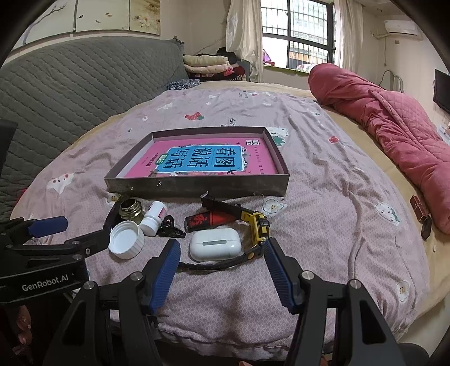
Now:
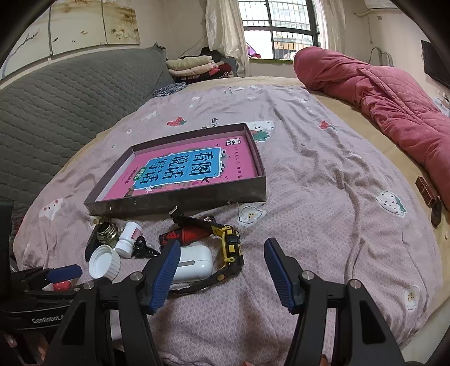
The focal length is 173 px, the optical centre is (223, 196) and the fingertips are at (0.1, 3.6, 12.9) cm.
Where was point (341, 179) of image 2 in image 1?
[346, 187]
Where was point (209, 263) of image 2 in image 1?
[238, 243]
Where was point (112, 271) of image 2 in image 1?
[136, 247]
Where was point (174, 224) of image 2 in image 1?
[201, 207]
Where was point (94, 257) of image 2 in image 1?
[114, 232]
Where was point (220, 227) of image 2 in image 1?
[251, 212]
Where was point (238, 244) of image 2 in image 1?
[268, 227]
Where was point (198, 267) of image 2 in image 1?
[229, 246]
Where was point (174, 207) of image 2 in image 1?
[205, 192]
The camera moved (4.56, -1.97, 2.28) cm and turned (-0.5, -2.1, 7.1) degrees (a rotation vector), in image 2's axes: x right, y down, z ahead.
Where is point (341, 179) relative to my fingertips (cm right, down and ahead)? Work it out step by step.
Same point in image 1: (346, 187)
Lens distortion: too large to triangulate
Depth ≈ 23.6 cm
Right of the camera ≈ 19.5 cm
Down from the camera ≈ -2.9 cm
From the fingertips = (right, down, depth) - fingertips = (19.5, -2.9, 23.6) - (0.1, 3.6, 12.9) = (19.4, -6.5, 10.7) cm
Would closing now pinch that exact spot? no
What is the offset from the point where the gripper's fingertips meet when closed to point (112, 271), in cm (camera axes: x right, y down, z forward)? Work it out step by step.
Same point in image 1: (136, 247)
Lens distortion: too large to triangulate
Depth ≈ 16.4 cm
Right of the camera ≈ -13.5 cm
Down from the camera ≈ 9.1 cm
From the fingertips = (right, down, depth) - fingertips = (-13.5, 9.1, 16.4) - (0.1, 3.6, 12.9) = (-13.6, 5.5, 3.5) cm
Would closing now pinch that exact spot? no
